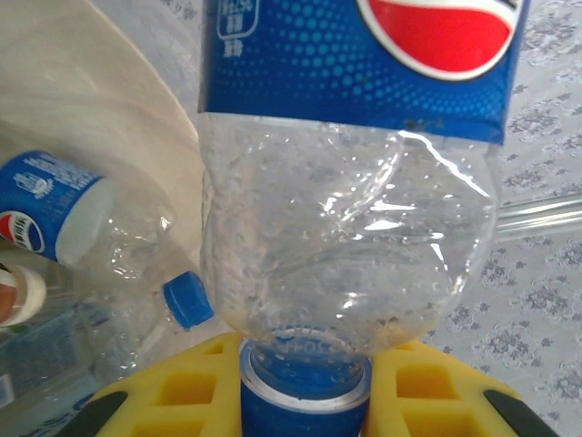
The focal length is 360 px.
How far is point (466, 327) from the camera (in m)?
0.536
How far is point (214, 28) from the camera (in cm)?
6.3
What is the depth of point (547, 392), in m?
0.460
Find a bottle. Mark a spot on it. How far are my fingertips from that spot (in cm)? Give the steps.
Where the fingertips would meet: at (300, 353), depth ≈ 9.3 cm
Bottle: at (92, 223), depth ≈ 19.1 cm
Forward = object depth − fingertip depth = 19.1 − 9.3 = 9.8 cm
Right of the fingertips ≈ -11.1 cm
Down from the fingertips ≈ -3.3 cm
Straight-line distance = √(forward² + right² + down²) = √(9.8² + (-11.1)² + (-3.3)²) = 15.2 cm
